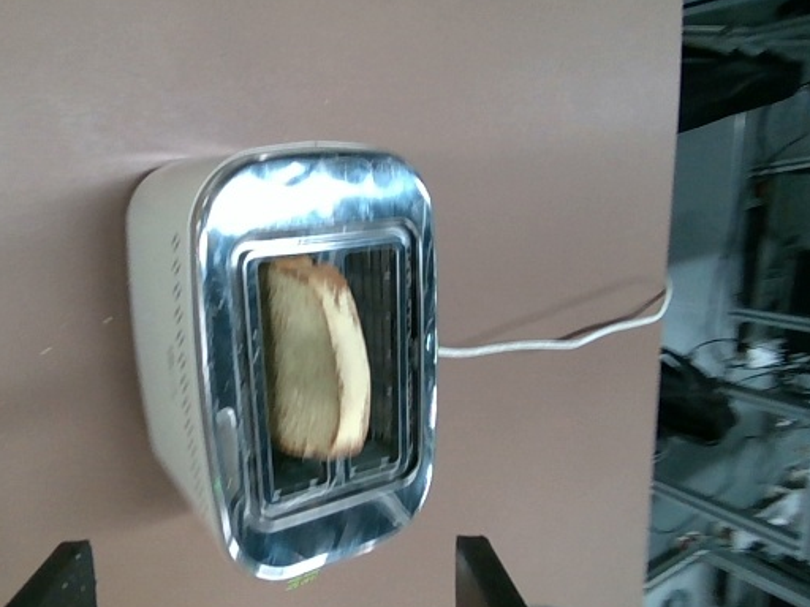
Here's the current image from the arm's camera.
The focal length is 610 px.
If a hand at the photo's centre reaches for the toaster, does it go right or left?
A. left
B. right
A. left
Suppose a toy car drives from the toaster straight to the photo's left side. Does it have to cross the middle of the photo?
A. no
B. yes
A. no
